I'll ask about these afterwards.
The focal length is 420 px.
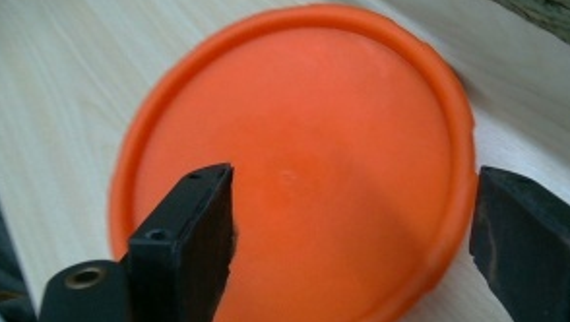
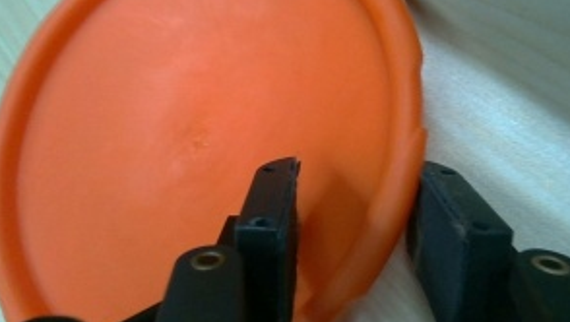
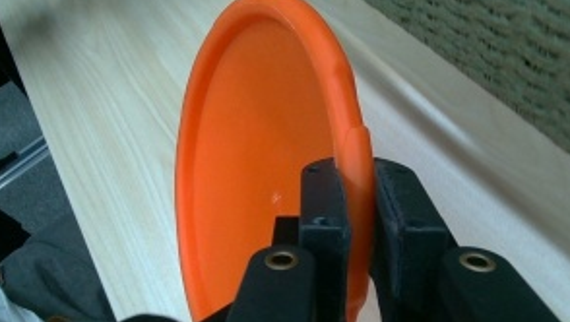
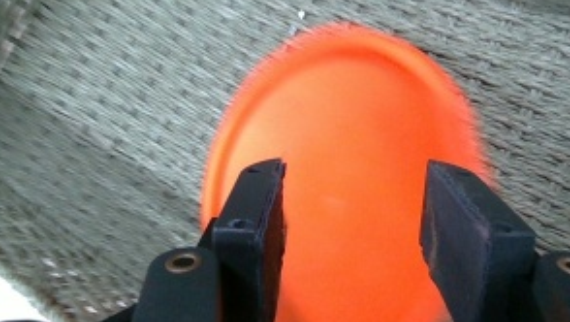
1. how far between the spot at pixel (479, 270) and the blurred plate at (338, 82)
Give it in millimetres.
Straight line: 152 mm.
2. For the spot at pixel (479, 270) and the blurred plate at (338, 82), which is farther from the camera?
I think the blurred plate at (338, 82).
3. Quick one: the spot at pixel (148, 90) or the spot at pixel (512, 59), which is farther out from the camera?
The spot at pixel (148, 90), I'd say.
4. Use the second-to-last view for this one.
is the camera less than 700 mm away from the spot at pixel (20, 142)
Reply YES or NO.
NO.
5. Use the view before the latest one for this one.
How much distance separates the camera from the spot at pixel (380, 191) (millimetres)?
That's 88 mm.
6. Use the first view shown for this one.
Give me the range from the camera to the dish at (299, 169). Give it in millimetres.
176 mm from the camera.
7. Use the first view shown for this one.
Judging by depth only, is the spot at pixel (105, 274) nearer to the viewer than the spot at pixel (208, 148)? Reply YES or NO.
YES.
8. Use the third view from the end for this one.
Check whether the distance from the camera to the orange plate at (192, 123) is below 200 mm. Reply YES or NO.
YES.
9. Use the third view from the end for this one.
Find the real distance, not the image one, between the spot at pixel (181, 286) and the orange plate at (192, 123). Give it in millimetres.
~74 mm
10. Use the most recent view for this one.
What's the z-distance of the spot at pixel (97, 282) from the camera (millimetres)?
About 222 mm from the camera.
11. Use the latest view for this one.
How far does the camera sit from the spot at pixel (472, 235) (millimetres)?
74 mm from the camera.
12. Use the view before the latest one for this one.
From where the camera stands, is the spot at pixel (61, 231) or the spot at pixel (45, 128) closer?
The spot at pixel (45, 128) is closer to the camera.
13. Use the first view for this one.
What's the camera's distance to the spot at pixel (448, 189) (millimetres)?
134 mm from the camera.
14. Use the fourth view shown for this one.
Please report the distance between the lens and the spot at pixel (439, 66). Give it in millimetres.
It's roughly 208 mm from the lens.
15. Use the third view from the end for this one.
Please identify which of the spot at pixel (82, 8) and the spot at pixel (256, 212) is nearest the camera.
The spot at pixel (256, 212) is closer to the camera.
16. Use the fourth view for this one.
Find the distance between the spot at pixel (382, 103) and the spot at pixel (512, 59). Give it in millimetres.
Best guess: 67 mm.
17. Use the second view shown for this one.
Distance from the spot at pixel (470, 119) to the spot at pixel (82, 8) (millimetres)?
Somewhere around 140 mm.
